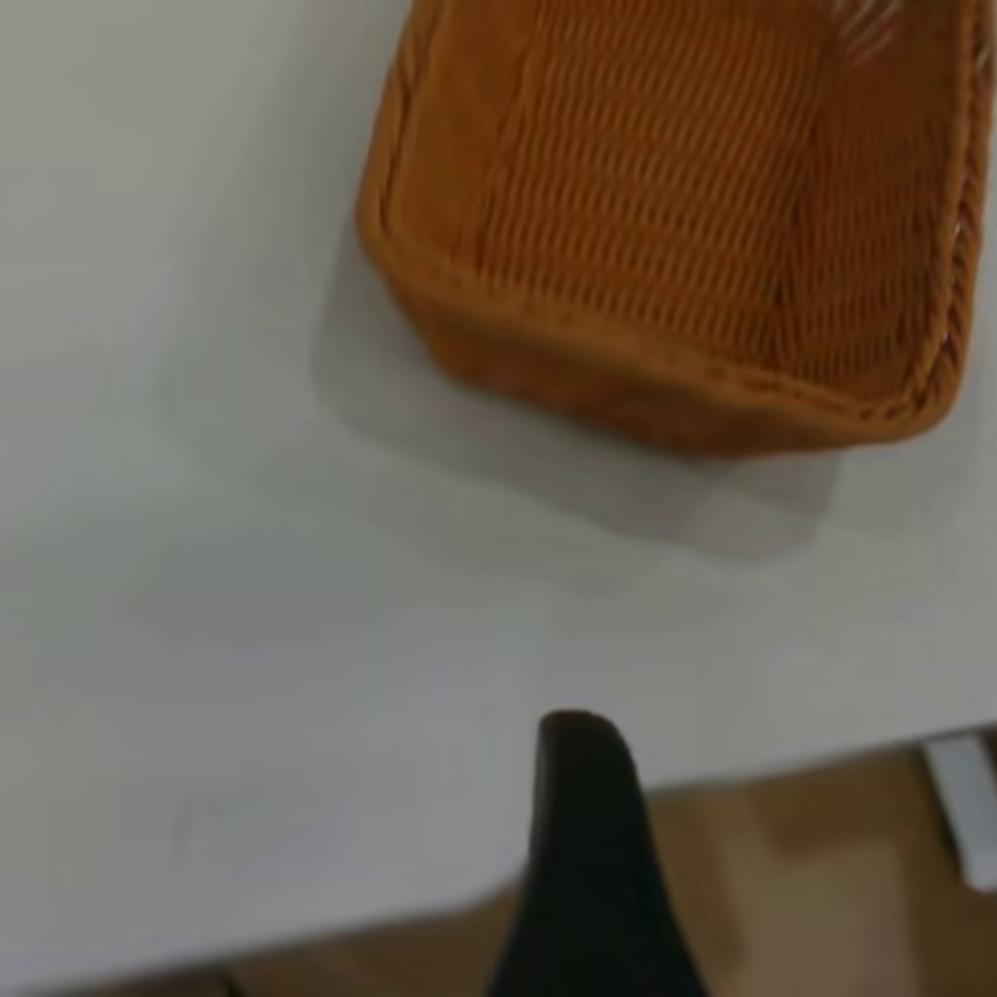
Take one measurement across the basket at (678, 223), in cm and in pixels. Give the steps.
Real size ≈ 20.2 cm
Edge pixels: (360, 228), (979, 228)
Apparent size = 979 - 360 = 619 px
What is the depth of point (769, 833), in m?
1.281
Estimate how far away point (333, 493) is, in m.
0.464
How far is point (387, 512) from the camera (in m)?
0.462
